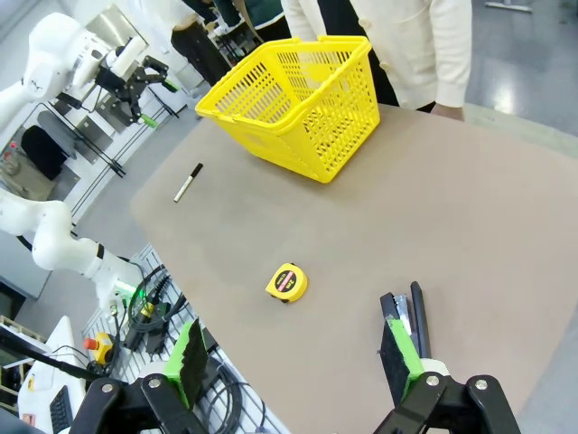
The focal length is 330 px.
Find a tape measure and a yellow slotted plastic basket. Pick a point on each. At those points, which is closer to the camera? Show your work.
Tape measure: pixel (287, 285), depth ~ 51.7 cm
Yellow slotted plastic basket: pixel (287, 90), depth ~ 79.8 cm
Depths: 51.7 < 79.8
Answer: tape measure
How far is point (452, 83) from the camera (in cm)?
56.9
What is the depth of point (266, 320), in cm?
52.4
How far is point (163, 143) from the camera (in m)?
3.785
